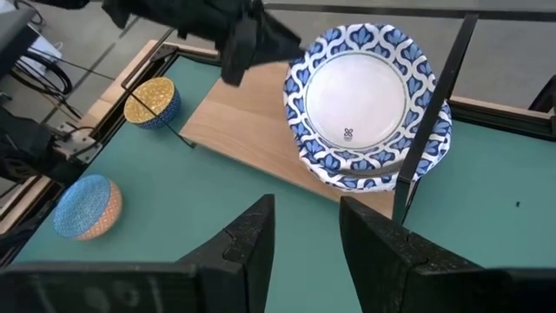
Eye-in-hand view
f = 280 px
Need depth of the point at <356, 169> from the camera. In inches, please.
13.1 in
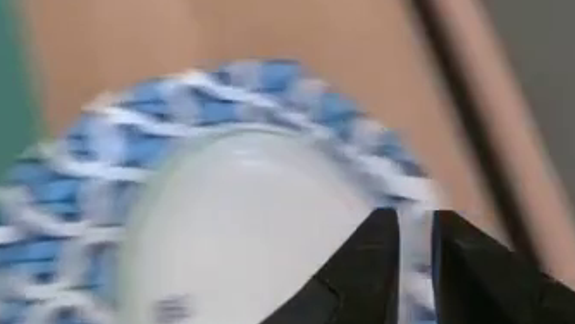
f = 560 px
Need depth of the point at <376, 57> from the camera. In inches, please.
11.4 in
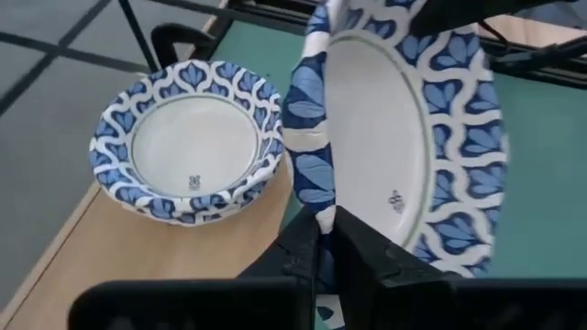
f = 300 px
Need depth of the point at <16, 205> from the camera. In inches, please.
47.5 in
